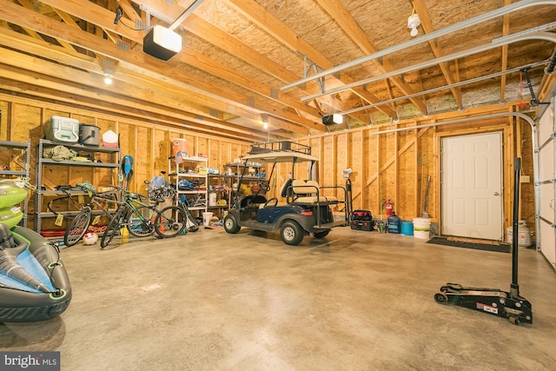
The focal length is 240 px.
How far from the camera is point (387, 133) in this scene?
690cm

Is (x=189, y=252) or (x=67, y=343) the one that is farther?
(x=189, y=252)

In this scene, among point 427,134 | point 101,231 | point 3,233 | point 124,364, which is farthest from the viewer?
point 427,134

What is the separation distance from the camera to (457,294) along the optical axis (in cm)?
228

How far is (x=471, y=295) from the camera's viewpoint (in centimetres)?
224

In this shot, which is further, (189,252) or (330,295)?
(189,252)

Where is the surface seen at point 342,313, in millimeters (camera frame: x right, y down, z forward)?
(565, 1115, 2119)

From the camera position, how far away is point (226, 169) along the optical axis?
342 inches

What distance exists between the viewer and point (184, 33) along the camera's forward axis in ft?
12.3

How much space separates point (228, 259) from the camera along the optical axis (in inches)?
147

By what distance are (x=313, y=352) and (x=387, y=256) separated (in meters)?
2.87

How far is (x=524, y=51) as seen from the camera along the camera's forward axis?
4422mm

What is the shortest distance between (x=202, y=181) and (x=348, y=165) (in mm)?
4723

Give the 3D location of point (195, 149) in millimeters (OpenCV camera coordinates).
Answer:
(-2673, -1160, 7906)

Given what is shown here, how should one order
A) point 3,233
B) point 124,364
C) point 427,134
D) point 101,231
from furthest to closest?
point 427,134 > point 101,231 > point 3,233 > point 124,364

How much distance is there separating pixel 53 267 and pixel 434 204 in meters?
7.12

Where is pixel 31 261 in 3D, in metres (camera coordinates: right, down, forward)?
(-2.23, 0.68, 2.20)

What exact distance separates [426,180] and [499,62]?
9.18ft

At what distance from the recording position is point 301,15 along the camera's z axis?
128 inches

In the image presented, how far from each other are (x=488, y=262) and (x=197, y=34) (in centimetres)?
534

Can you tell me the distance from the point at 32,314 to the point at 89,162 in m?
4.36

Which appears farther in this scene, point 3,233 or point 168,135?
point 168,135

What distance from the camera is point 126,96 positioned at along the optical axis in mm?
5547
